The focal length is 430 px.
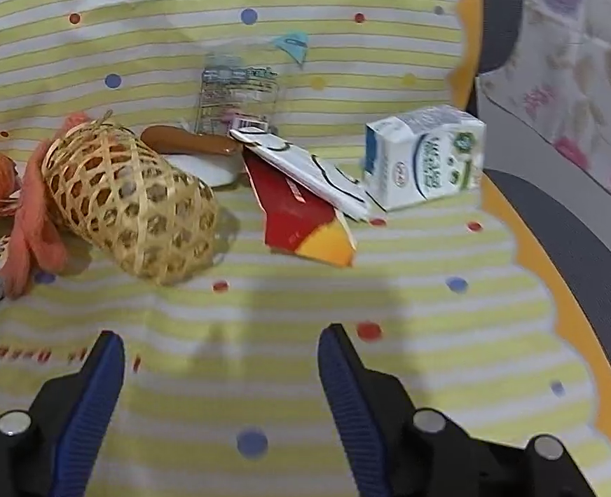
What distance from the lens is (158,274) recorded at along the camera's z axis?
0.244 m

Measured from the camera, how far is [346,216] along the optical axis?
345mm

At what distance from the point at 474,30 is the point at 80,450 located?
1.428 ft

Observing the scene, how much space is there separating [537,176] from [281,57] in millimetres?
477

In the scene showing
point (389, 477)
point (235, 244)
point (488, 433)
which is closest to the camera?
point (389, 477)

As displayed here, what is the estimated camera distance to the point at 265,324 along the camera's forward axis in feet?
0.831

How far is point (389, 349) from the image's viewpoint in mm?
244

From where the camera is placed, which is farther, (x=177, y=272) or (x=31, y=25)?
(x=31, y=25)

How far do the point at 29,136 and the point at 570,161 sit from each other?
0.693m

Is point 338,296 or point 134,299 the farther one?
point 338,296

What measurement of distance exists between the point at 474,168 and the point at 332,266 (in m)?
0.170

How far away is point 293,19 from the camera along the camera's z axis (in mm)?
342

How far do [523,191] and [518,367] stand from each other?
203 millimetres

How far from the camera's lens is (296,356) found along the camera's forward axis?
9.31 inches

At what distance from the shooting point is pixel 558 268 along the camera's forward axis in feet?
0.951

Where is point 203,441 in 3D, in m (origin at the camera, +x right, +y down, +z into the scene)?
(-0.046, 0.094, 0.190)

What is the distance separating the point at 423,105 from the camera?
412 millimetres

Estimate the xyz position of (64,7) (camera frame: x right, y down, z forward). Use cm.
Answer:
(-19.5, -20.7, 28.2)

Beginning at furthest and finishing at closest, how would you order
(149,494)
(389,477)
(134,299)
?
(134,299)
(149,494)
(389,477)

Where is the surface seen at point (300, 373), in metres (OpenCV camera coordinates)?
(-0.001, 0.068, 0.228)

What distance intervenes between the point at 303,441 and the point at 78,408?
0.143 meters

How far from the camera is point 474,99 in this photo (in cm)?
41.7

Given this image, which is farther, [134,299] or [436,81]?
[436,81]
